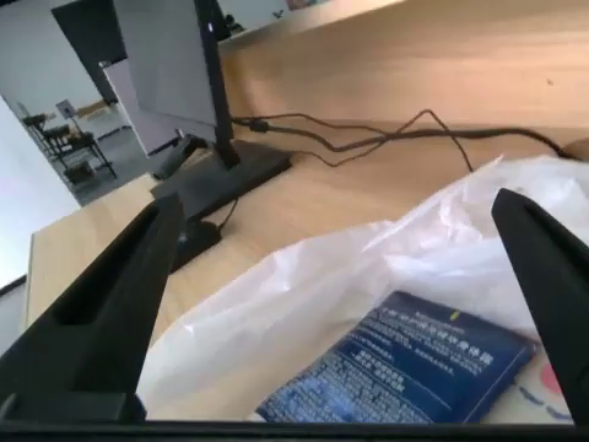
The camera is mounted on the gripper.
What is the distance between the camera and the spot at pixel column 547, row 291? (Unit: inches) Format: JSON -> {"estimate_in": 3.5}
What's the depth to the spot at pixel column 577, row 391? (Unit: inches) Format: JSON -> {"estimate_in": 3.1}
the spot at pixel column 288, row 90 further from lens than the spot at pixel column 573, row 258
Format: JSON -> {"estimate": true}
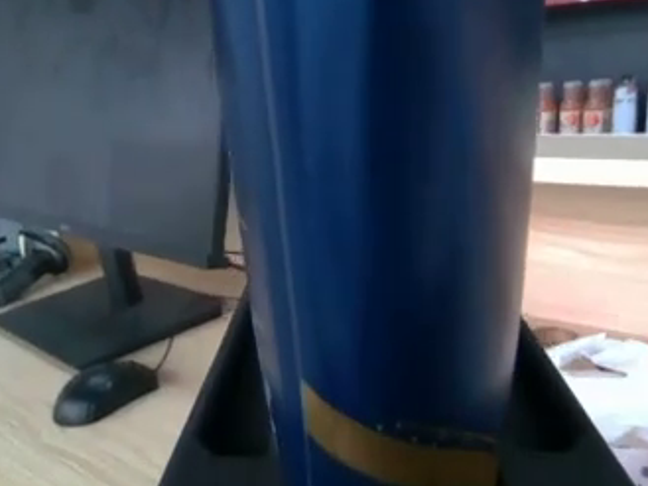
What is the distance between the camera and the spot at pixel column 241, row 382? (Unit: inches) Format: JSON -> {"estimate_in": 3.5}
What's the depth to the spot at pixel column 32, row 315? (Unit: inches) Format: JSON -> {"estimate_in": 27.6}
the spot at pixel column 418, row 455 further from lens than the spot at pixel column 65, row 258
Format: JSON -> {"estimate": false}
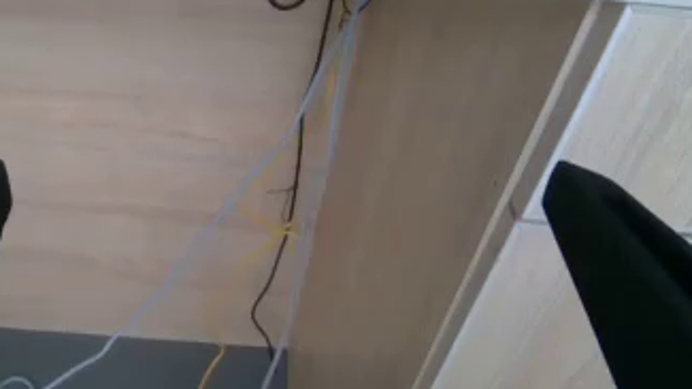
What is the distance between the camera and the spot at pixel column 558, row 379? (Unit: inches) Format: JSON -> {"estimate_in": 20.5}
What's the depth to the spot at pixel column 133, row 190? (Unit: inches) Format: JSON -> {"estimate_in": 39.0}
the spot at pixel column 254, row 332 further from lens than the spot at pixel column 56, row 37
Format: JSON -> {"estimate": true}
